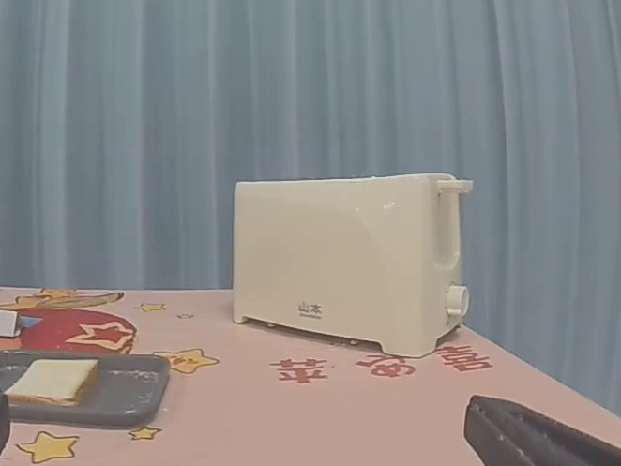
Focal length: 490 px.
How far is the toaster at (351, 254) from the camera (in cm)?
45.7
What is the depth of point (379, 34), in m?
1.259
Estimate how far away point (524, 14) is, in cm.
126.5
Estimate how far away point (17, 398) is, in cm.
29.8
